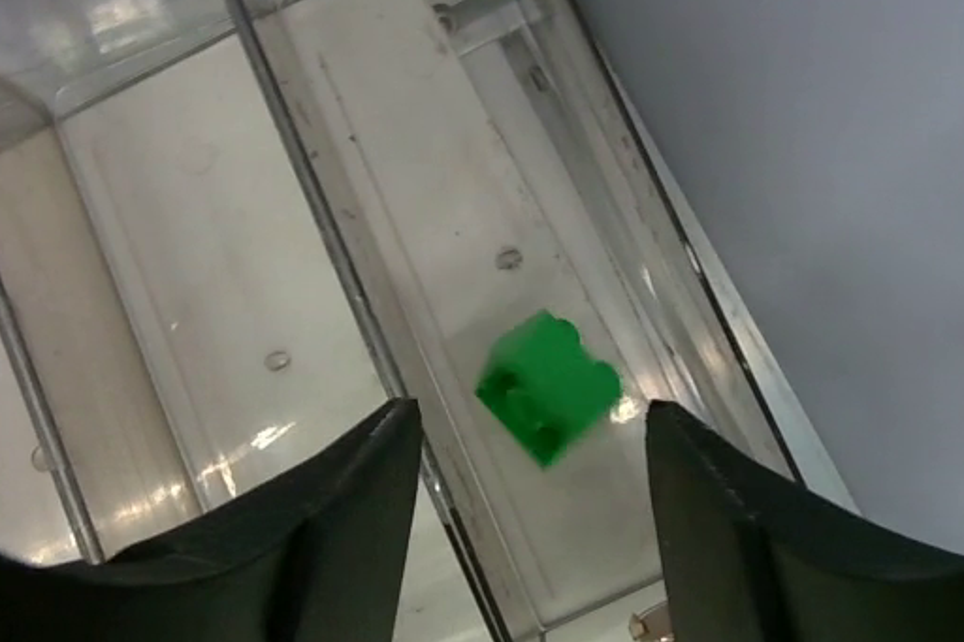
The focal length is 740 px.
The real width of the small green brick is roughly 1.5 in.
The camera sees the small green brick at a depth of 8.7 in.
